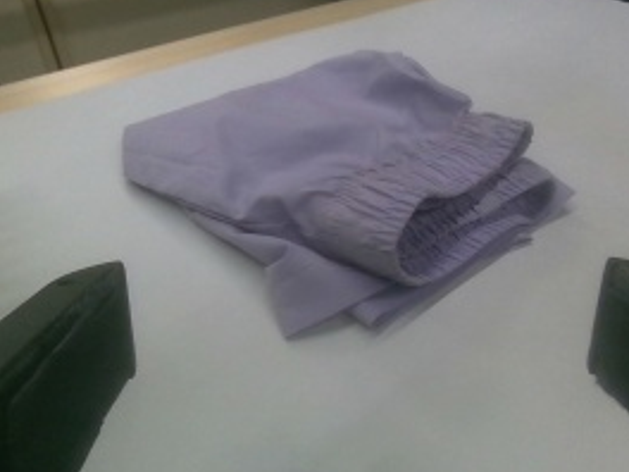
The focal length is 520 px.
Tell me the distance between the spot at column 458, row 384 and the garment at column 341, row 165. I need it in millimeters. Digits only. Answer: 116
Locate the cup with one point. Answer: Not in this picture
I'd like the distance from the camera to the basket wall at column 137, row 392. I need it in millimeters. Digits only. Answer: No basket wall in this image
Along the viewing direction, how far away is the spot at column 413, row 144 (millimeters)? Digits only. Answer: 271
